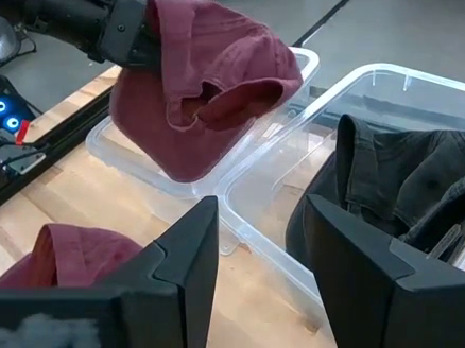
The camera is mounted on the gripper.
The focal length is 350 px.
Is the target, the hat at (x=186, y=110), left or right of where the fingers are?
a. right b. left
b
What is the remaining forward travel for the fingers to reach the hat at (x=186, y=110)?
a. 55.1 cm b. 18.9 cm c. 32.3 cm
b
